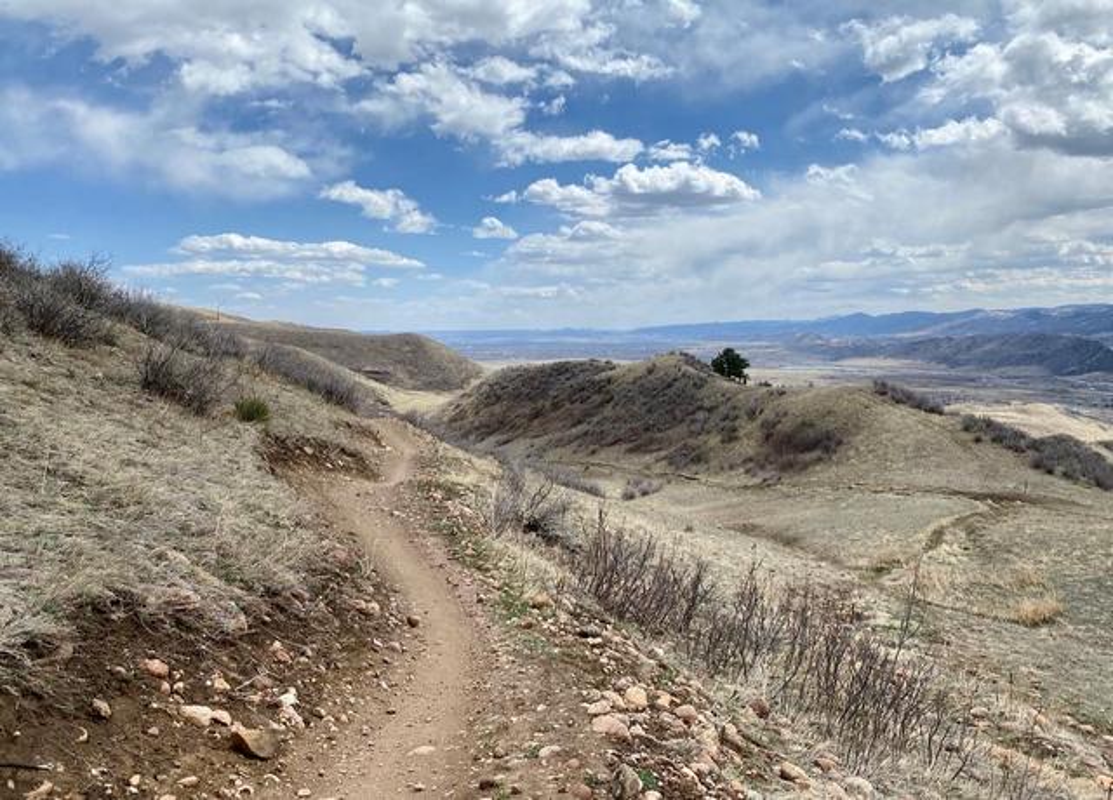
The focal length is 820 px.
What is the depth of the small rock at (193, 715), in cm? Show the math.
Opposite edges: (179, 713), (212, 716)
Actual size ≈ 18.6 cm
Size in pixels = √((212 − 179)² + (716 − 713)²) = 33 px
Depth = focal length × actual size / size in pixels = 820 × 18.6 / 33 = 462.2 cm
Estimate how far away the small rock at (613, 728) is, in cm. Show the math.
Opposite edges: (590, 726), (629, 726)
Actual size ≈ 22.6 cm
Size in pixels = 629 − 590 = 39 px
Depth = focal length × actual size / size in pixels = 820 × 22.6 / 39 = 475.2 cm
